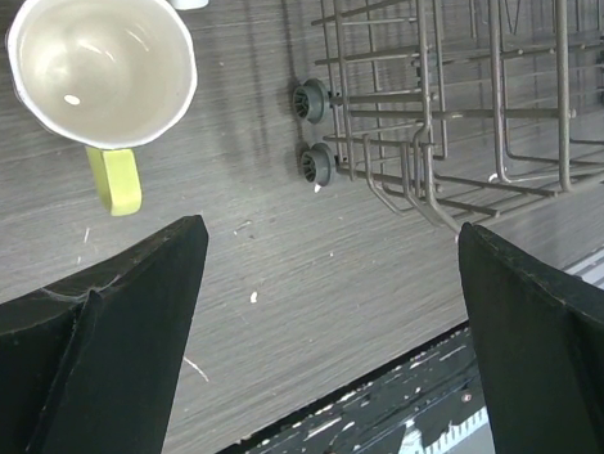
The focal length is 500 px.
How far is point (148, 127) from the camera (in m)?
0.255
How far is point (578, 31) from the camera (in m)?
0.615
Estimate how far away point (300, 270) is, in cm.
43.1
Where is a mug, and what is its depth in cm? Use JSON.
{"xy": [102, 58], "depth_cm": 32.0}
